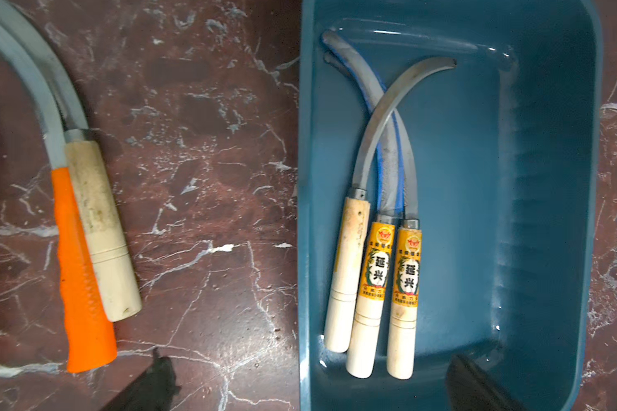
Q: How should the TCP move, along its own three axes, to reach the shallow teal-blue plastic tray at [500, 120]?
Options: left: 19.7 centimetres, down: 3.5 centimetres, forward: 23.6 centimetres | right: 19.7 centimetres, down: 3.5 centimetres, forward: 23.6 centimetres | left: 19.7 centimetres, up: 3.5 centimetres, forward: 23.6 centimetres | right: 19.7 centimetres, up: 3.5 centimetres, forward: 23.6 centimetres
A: right: 19.7 centimetres, up: 3.5 centimetres, forward: 23.6 centimetres
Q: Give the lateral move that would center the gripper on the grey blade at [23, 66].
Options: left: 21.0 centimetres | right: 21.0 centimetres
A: left: 21.0 centimetres
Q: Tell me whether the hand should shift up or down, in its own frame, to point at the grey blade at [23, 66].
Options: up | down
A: up
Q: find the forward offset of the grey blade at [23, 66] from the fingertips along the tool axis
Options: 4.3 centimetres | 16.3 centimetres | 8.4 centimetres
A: 16.3 centimetres
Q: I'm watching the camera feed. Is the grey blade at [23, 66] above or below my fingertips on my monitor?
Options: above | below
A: above
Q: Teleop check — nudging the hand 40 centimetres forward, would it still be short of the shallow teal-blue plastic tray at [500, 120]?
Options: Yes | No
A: No
